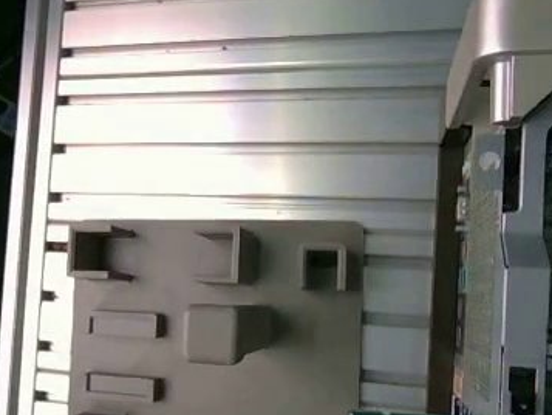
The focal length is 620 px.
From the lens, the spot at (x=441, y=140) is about 0.398m away.
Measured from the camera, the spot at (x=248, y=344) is 0.319m away.
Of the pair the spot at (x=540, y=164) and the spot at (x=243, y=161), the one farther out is the spot at (x=243, y=161).
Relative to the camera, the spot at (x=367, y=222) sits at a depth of 0.416m.
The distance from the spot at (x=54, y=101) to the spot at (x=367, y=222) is 0.257m.
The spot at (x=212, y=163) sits 0.445m from the camera.
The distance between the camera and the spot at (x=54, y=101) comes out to 0.473m.
